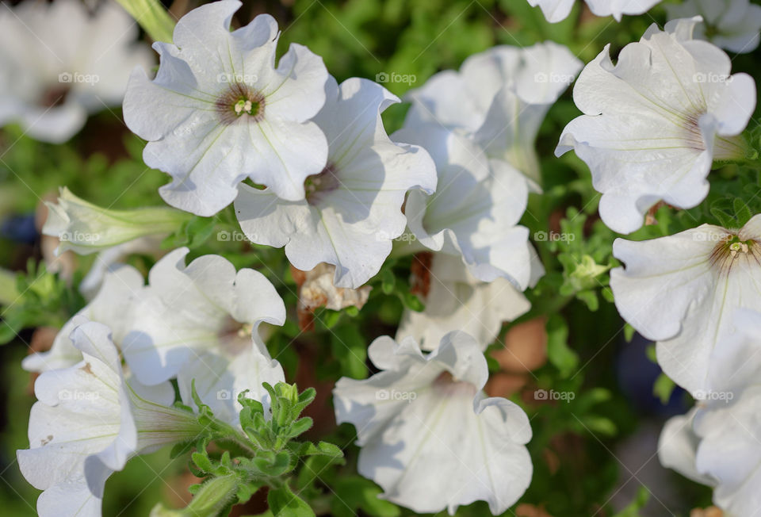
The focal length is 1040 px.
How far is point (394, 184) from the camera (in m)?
0.32
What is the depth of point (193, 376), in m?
0.34
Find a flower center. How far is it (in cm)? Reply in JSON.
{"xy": [240, 104], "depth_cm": 31.9}
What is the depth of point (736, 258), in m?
0.31
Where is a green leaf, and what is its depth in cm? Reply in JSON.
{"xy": [560, 346], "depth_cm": 37.4}
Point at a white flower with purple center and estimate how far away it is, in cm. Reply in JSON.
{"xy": [345, 190], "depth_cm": 32.7}
